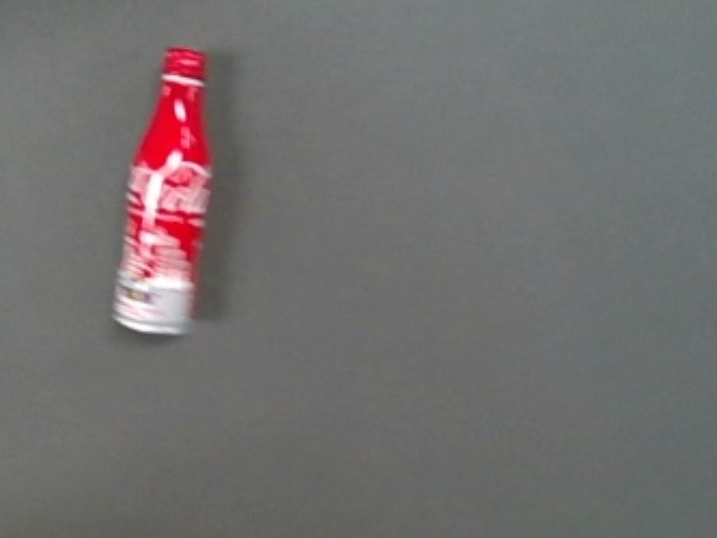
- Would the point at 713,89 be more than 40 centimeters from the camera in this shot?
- yep
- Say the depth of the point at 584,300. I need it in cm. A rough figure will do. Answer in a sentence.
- The camera sees the point at 584,300 at a depth of 58 centimeters.
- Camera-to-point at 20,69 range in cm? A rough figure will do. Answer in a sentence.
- The range from the camera to the point at 20,69 is 52 centimeters.
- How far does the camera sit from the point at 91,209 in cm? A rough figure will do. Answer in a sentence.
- The estimated depth of the point at 91,209 from the camera is 54 centimeters.
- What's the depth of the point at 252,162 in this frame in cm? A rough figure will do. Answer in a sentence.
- The distance from the camera to the point at 252,162 is 54 centimeters.
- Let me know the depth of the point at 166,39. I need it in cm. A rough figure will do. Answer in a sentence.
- The point at 166,39 sits 53 centimeters from the camera.
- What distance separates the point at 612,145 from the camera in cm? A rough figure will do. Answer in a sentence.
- The camera sees the point at 612,145 at a depth of 57 centimeters.
